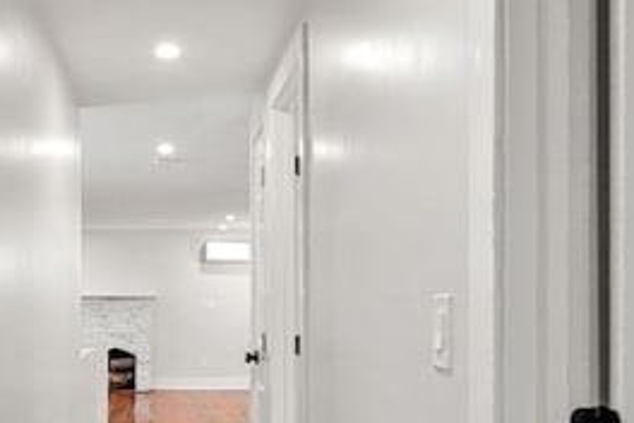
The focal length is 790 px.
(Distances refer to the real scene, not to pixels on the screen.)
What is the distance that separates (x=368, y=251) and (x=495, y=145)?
0.79 meters

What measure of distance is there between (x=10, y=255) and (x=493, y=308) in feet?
5.07

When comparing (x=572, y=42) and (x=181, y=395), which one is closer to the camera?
(x=572, y=42)

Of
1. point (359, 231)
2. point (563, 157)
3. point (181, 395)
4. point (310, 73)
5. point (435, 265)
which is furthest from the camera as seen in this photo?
point (181, 395)

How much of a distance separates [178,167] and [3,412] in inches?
171

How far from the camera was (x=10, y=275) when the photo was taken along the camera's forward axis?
7.26 feet

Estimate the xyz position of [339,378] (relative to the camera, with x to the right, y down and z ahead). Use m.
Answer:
(0.06, 0.47, 2.23)

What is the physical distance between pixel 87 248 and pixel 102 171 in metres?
5.26

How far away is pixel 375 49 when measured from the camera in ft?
6.59

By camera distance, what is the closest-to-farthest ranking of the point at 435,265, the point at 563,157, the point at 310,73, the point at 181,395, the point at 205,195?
1. the point at 563,157
2. the point at 435,265
3. the point at 310,73
4. the point at 205,195
5. the point at 181,395

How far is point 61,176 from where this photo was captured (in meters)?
3.35

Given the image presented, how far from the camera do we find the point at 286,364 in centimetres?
332

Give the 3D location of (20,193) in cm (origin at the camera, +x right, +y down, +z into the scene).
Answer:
(-93, -6, 239)

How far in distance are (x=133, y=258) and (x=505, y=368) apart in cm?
1079

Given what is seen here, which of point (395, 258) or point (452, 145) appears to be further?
point (395, 258)

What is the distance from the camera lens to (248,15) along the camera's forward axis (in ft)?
9.96

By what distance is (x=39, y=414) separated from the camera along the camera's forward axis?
2696 mm

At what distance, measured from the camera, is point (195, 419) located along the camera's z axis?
8.35 metres

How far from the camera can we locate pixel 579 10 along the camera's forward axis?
4.13ft

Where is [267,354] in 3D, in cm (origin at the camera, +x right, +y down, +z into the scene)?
(-23, 67, 363)

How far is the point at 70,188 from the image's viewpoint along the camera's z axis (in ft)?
12.1

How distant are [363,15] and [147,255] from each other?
32.4ft
